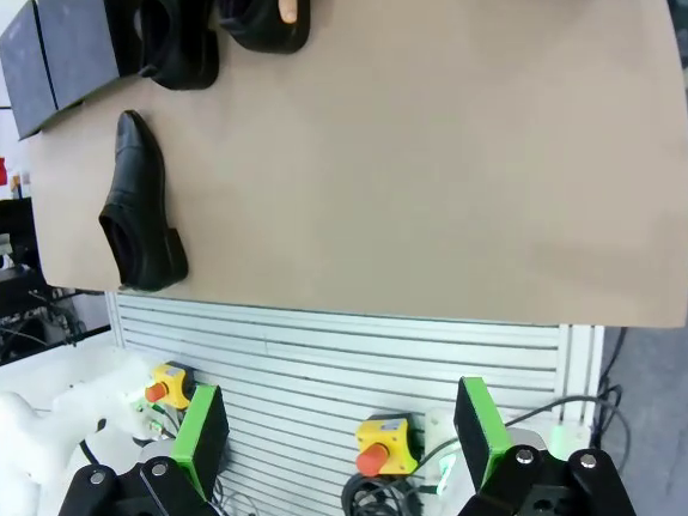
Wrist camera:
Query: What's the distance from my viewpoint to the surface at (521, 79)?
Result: 13.9 in
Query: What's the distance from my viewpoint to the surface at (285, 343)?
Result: 28.4 in
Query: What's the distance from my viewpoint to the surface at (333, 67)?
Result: 17.3 in
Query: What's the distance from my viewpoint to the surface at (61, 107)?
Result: 24.3 in
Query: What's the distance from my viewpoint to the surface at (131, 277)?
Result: 21.1 in
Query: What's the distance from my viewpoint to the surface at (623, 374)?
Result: 43.4 in
